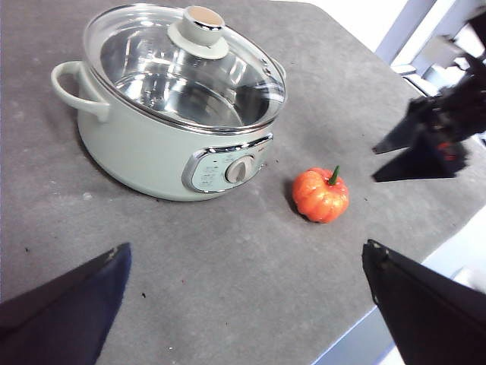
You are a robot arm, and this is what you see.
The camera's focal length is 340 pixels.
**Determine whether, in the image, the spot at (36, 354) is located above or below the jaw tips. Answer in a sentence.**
In the image, the spot at (36, 354) is below the jaw tips.

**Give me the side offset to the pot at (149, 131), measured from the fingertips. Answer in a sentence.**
The arm's lateral step to align the jaws with the pot at (149, 131) is 99 mm left.

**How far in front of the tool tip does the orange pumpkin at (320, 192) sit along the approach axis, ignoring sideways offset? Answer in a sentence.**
Measured along the approach axis, the fingertips are short of the orange pumpkin at (320, 192) by 333 mm.

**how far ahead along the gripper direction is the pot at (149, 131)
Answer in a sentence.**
Measured along the approach axis, the fingertips are short of the pot at (149, 131) by 227 mm.

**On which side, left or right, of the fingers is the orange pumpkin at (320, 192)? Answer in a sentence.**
Relative to my fingers, the orange pumpkin at (320, 192) is on my right.

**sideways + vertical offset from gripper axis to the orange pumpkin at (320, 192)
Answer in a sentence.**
Aligning the claw with the orange pumpkin at (320, 192) in gripper coordinates takes 100 mm right and 109 mm down.

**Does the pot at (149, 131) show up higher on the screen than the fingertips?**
Yes.

